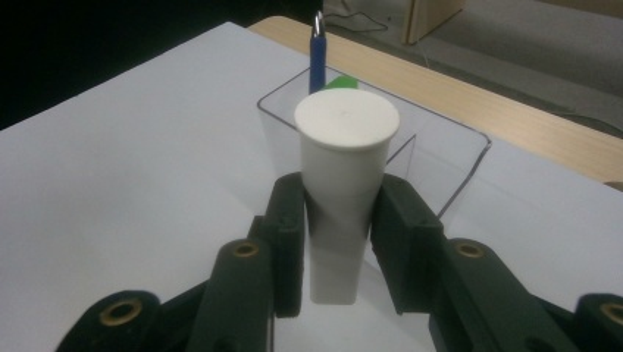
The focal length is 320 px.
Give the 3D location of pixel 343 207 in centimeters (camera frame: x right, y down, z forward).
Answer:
(0.8, 0.8, 7.9)

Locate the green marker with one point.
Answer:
(338, 82)

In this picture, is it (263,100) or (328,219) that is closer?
(328,219)

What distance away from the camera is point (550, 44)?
65.82 inches

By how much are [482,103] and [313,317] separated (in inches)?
12.44

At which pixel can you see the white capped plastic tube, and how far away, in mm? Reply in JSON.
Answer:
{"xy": [343, 182], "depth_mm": 73}

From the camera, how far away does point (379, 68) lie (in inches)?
17.28

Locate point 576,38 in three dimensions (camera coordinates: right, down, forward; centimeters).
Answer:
(141.3, -73.1, 168.8)

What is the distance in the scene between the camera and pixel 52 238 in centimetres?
27.2

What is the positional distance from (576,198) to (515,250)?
0.260 feet

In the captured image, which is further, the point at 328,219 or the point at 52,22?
the point at 52,22

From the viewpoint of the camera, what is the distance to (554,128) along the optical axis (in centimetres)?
34.3

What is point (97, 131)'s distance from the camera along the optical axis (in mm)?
362

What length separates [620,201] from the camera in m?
0.254

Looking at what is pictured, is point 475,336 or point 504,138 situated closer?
point 475,336

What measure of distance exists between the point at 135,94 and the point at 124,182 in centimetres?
15.3

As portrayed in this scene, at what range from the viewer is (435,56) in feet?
5.470

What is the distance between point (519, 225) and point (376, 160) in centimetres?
23.4

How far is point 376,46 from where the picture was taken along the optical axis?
176.7 centimetres
